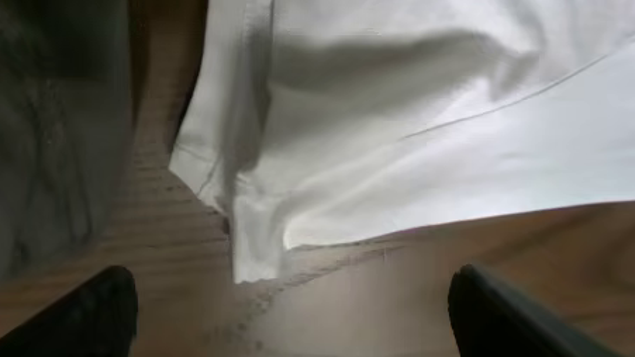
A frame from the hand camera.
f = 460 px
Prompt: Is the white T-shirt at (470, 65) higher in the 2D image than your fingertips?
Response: yes

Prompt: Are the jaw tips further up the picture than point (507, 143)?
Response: no

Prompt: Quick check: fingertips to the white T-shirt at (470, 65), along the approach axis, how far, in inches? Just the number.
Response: 5

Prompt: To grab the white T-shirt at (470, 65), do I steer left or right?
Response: right

